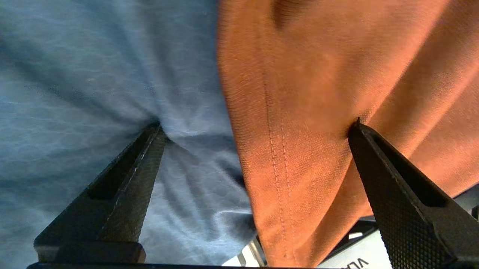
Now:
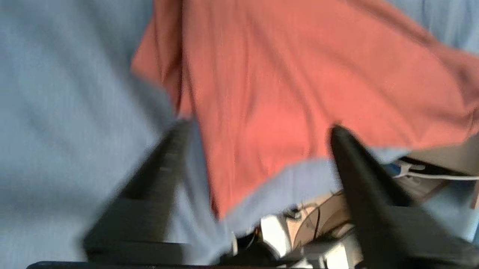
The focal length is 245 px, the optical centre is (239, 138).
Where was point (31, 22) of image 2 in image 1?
out of view
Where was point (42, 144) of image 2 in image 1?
out of view
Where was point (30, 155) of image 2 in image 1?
out of view
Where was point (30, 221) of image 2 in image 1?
out of view
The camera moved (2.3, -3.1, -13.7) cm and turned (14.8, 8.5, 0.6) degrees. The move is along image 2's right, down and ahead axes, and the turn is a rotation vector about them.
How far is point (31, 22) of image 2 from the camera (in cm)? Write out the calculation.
Same point in image 1: out of view, so can't triangulate
Depth ≈ 13.2 cm
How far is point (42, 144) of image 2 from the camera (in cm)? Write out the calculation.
Same point in image 1: out of view, so can't triangulate
Depth ≈ 15.0 cm
